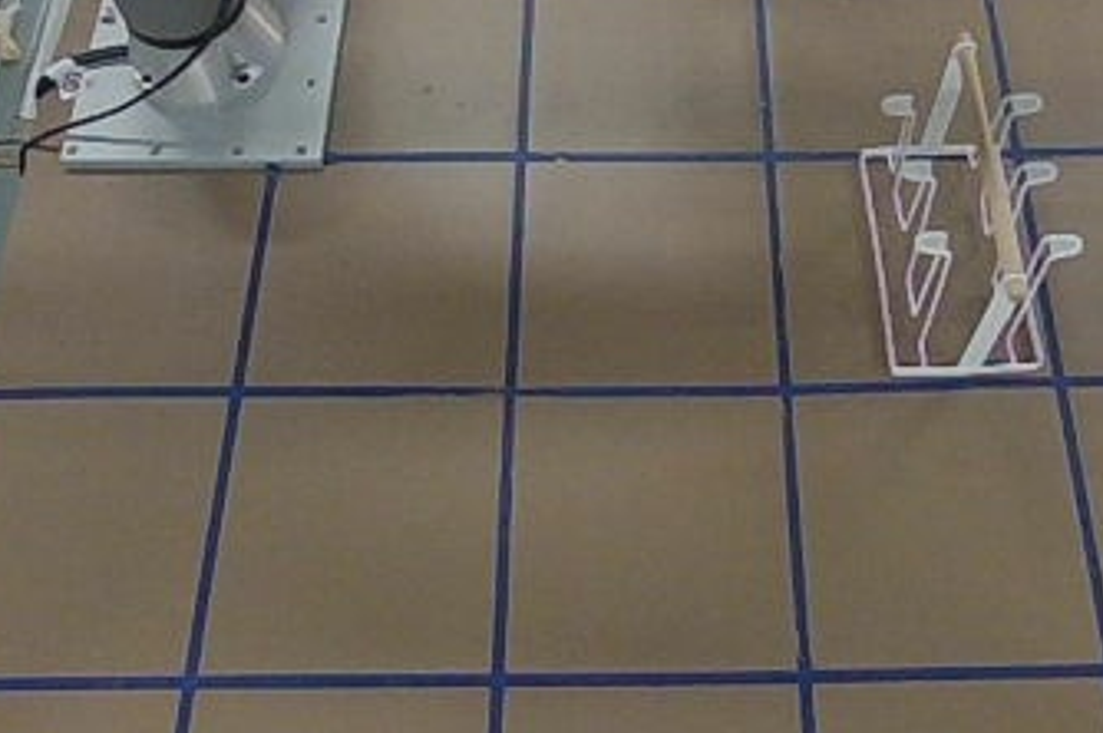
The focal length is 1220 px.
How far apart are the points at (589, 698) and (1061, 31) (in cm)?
79.6
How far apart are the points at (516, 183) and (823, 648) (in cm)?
50.0
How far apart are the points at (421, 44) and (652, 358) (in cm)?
42.1
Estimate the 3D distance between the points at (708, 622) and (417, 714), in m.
0.234
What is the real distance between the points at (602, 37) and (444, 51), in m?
0.163
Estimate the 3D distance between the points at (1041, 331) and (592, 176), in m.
0.434
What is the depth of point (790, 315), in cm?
109.4
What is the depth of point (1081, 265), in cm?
111.5
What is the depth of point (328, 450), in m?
1.037
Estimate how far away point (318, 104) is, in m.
1.197
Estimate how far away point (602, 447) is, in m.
1.036
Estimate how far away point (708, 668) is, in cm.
95.0
